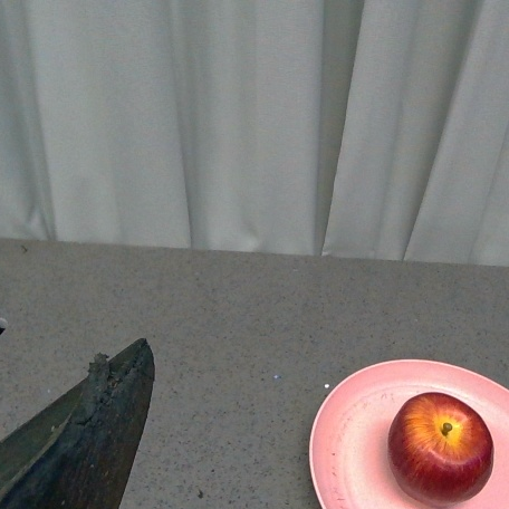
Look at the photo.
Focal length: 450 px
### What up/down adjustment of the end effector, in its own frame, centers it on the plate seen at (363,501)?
Shift 271 mm down.

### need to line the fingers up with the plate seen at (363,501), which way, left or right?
I'd say right.

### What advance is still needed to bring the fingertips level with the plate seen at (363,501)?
139 mm more.

